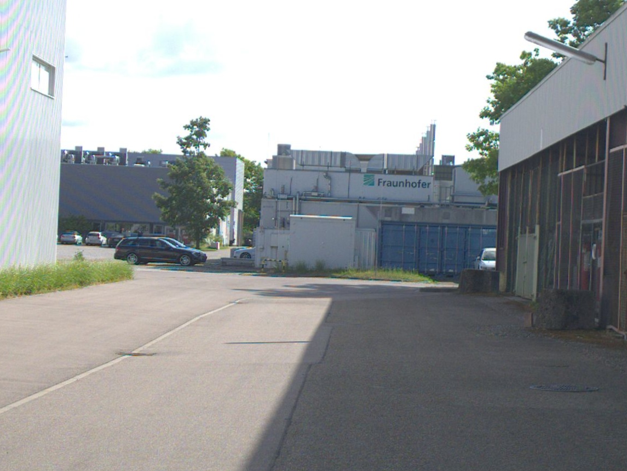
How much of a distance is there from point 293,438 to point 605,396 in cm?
567

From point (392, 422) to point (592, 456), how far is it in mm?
2495

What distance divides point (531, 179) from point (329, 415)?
4234cm

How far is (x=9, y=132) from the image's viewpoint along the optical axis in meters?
49.9

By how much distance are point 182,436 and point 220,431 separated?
51 cm

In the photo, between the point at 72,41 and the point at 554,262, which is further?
the point at 72,41

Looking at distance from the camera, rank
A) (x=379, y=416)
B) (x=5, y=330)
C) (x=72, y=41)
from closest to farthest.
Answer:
(x=379, y=416) → (x=5, y=330) → (x=72, y=41)

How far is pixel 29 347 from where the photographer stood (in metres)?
25.1

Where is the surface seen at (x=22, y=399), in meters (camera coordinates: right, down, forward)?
(-2.75, 1.54, 17.62)

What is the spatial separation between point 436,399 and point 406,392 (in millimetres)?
809

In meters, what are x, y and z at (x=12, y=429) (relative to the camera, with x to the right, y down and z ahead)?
(-2.39, 1.53, 14.82)

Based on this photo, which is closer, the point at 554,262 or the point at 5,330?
the point at 5,330

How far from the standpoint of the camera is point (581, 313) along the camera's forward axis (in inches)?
1331

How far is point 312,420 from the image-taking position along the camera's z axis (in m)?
16.0

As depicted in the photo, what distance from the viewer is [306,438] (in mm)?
14618

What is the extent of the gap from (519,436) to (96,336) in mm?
14052

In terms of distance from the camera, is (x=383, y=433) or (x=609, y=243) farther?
(x=609, y=243)

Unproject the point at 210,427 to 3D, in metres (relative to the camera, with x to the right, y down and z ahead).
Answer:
(-0.84, 1.55, 15.14)

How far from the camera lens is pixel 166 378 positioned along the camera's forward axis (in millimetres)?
21045

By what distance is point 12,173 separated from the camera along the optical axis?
166 feet

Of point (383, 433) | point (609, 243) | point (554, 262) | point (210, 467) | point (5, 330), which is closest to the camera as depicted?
point (210, 467)

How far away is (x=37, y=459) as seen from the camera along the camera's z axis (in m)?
13.0

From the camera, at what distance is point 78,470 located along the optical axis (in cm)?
1235
